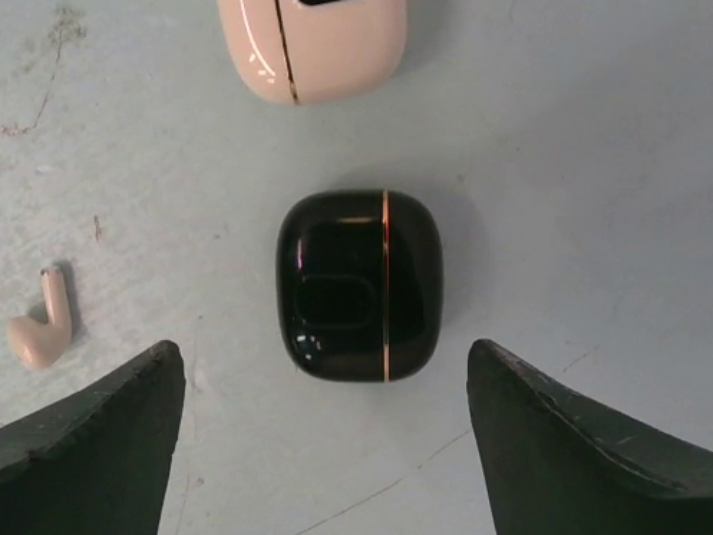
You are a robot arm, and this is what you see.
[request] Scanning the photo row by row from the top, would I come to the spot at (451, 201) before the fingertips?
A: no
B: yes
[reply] B
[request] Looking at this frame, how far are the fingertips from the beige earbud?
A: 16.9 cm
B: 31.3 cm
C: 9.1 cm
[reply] C
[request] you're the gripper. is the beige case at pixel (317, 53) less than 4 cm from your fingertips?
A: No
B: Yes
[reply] A
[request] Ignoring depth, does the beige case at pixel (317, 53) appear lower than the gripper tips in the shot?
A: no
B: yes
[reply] A
